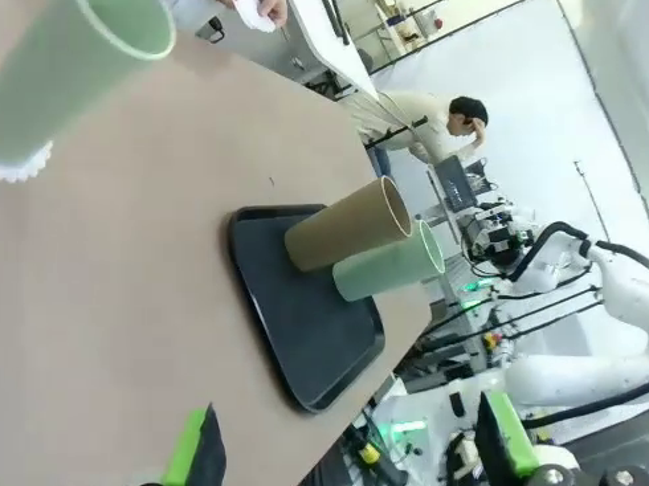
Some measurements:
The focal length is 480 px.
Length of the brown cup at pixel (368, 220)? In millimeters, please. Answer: 171mm.
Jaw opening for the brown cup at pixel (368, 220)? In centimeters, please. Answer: 6.7cm.
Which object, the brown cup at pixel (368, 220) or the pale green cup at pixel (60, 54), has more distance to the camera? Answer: The brown cup.
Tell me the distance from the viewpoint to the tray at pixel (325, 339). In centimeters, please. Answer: 63.7cm.
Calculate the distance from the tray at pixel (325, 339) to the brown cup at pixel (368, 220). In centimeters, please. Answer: 17.5cm.
